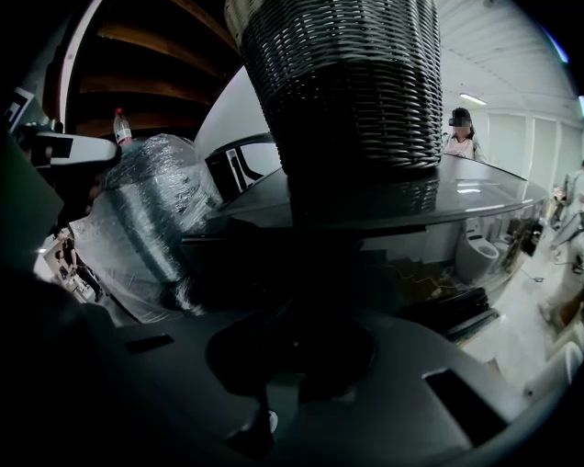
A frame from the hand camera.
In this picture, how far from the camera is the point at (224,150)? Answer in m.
It's 0.848 metres away.

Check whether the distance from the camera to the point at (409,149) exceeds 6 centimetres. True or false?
true

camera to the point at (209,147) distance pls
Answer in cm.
Looks like 134.5 centimetres.

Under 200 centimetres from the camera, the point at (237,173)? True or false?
true

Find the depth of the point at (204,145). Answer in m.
Close to 1.337 metres.

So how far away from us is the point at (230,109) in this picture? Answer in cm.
Roughly 106.6 centimetres.

